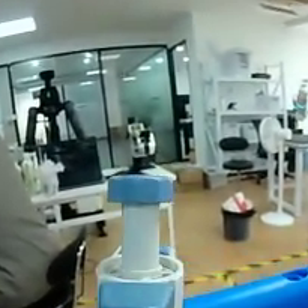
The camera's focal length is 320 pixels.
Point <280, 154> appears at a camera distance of 278.0 cm.
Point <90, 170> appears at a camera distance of 182.3 cm.
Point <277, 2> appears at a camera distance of 394.9 cm.
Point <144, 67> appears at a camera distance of 585.9 cm.
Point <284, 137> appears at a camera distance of 273.0 cm.
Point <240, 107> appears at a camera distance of 473.0 cm.
